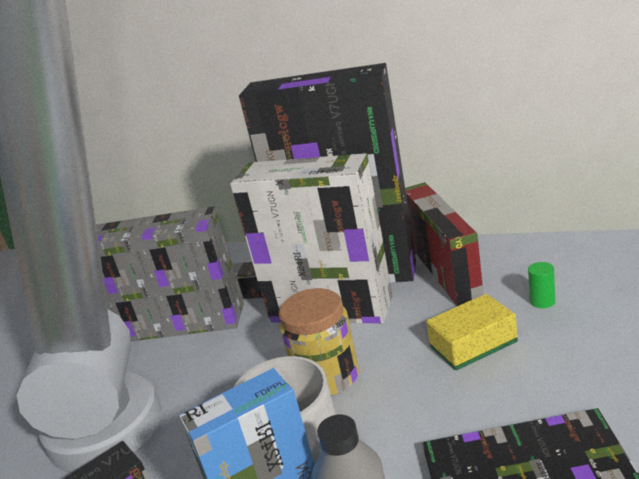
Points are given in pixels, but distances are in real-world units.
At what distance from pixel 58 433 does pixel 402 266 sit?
1.549 feet

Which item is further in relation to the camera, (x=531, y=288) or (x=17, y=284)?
(x=17, y=284)

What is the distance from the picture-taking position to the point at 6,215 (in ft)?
11.228

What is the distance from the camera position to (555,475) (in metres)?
0.603

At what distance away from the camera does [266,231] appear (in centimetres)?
85.0

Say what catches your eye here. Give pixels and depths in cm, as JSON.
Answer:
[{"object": "jar", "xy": [320, 334], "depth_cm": 73.2}]

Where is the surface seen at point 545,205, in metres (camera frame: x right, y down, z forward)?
(0.376, -0.056, 1.141)

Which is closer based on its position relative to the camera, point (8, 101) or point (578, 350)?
point (8, 101)

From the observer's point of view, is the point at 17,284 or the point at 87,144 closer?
the point at 17,284

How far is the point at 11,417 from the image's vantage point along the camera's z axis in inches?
33.72

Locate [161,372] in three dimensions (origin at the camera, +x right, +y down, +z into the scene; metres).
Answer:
(-0.201, 0.169, 0.876)

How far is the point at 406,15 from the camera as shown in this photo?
1047 mm

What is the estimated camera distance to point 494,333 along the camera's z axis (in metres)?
0.770

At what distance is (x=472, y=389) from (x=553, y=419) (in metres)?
0.100

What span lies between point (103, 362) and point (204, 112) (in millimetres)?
630

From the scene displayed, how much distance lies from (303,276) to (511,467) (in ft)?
1.158

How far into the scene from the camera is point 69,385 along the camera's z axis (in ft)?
2.294

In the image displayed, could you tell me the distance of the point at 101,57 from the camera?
48.50 inches
